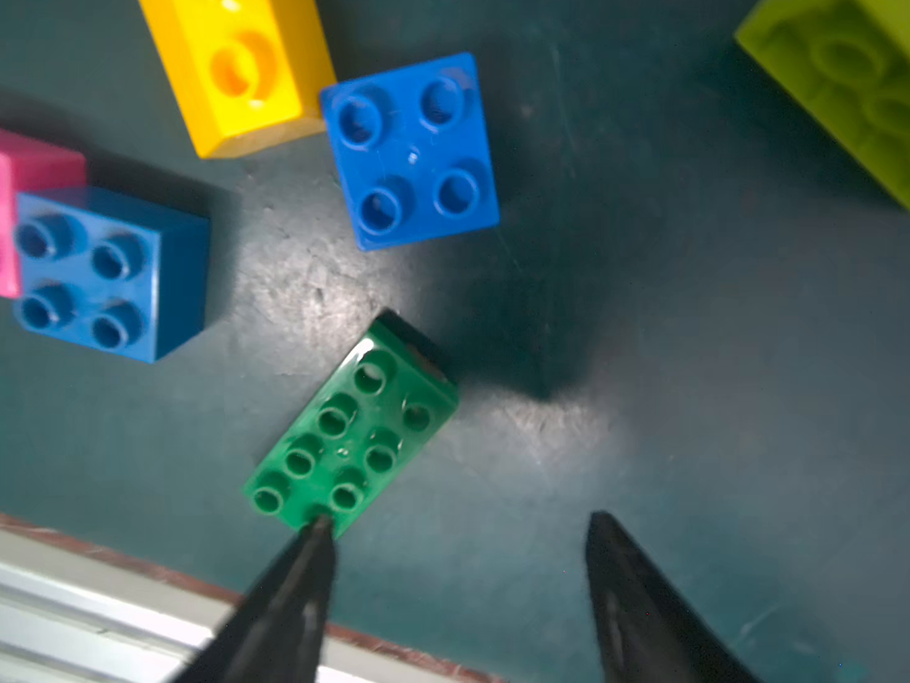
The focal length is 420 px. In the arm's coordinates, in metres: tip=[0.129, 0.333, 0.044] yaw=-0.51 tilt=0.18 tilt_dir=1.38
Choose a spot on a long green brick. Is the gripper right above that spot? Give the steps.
Long green brick: at (352, 438)
Where the gripper would land: (456, 449)
Error right in the image ≈ -0.027 m
Error up in the image ≈ 0.011 m
Image right, in the arm's axes = (cos(yaw), sin(yaw)) = (cos(-0.51), sin(-0.51)) = (0.873, -0.488)
Image up, in the arm's axes = (-sin(yaw), cos(yaw)) = (0.488, 0.873)
Move = error right × image right + error up × image up = -0.027 × (0.873, -0.488) + 0.011 × (0.488, 0.873) = (-0.018, 0.023) m
Target = tip + move = (0.129, 0.333) + (-0.018, 0.023) = (0.111, 0.356) m
Distance to move = √((-0.018)² + 0.023²) = 0.029 m
Lined up (within 0.02 m)? 0.029 ≥ 0.02, so no
